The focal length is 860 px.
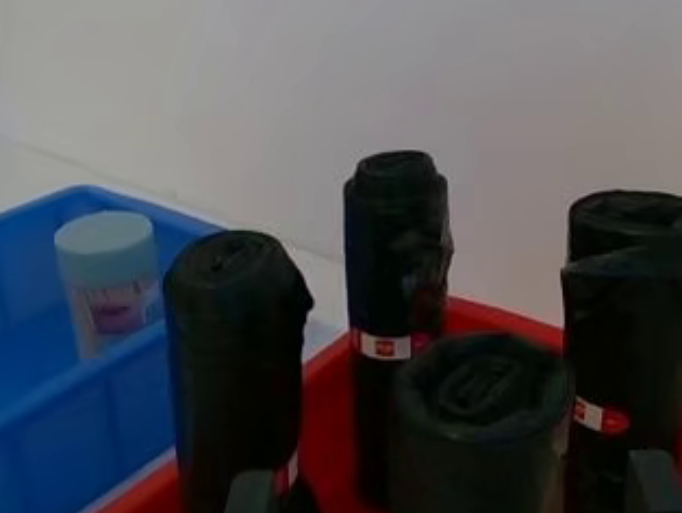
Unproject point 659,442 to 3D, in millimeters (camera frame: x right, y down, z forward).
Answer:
(113, 66, 297)

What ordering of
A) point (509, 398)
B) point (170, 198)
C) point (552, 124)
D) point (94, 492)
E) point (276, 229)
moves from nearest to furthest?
point (509, 398), point (94, 492), point (552, 124), point (276, 229), point (170, 198)

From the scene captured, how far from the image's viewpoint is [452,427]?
18.9cm

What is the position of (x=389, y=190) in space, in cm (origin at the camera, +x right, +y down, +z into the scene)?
(1.9, -2.5, 31.6)

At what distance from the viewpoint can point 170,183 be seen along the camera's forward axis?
0.696 metres

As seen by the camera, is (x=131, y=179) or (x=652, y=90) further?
(x=131, y=179)

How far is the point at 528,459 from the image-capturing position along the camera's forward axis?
18.8 cm

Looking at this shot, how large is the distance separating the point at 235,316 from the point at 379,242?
0.091 meters

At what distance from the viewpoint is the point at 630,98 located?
1.373 feet

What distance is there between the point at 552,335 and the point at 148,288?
212 millimetres

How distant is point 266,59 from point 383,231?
292 millimetres

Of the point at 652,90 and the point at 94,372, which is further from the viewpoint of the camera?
the point at 652,90

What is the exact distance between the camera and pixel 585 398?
29.7 centimetres

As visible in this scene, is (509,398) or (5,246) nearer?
(509,398)

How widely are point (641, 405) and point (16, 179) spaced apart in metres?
0.599

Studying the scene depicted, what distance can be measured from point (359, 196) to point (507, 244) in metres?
0.209

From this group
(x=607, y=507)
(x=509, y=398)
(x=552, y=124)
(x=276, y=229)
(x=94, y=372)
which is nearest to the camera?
(x=509, y=398)

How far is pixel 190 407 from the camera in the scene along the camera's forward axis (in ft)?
0.853

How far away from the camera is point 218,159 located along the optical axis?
0.648 m

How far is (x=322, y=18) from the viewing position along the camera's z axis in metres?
0.530

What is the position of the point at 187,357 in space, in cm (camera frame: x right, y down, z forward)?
(-4.3, 2.9, 25.1)

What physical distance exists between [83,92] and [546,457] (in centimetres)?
61.9

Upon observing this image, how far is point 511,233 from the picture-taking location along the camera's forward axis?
0.504 metres
